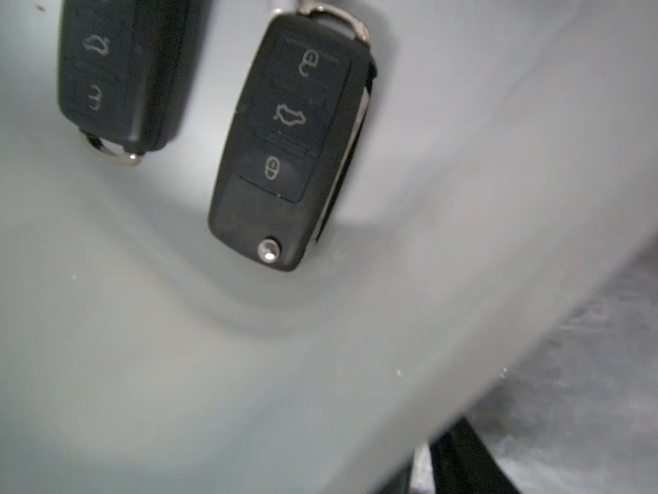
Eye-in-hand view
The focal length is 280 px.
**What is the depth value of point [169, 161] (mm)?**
Roughly 97 mm.

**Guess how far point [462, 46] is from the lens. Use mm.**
Around 70 mm.

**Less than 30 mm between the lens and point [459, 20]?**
No.

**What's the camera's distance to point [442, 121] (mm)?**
The camera is 75 mm from point [442, 121].

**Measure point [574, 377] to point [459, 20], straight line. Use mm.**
It's about 103 mm.

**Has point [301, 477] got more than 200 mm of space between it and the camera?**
No.

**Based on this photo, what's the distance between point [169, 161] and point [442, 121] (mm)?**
approx 87 mm

